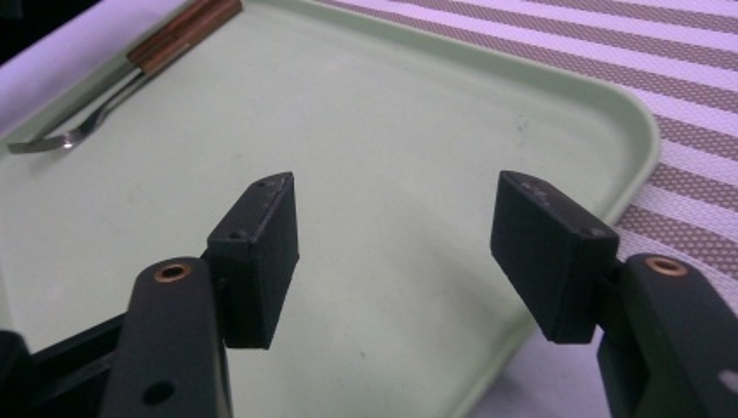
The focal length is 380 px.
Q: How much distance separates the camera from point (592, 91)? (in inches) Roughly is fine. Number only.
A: 6
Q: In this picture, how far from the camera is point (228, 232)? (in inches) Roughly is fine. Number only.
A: 3
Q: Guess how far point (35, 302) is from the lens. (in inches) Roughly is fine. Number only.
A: 8
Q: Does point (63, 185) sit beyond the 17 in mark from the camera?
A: No.
